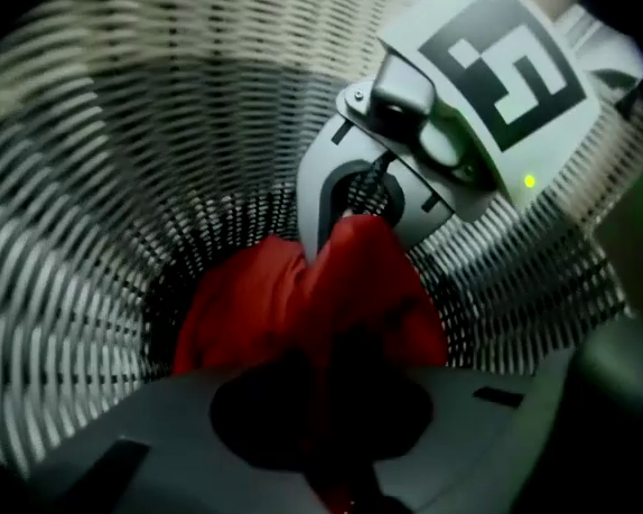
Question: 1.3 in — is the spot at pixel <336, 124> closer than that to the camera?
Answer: No.

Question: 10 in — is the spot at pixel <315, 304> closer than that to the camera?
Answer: Yes.

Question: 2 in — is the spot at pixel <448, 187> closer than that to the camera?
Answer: No.

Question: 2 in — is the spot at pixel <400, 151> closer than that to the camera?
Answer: No.

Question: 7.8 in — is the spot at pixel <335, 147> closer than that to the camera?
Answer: Yes.

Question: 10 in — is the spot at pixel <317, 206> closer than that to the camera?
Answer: Yes.

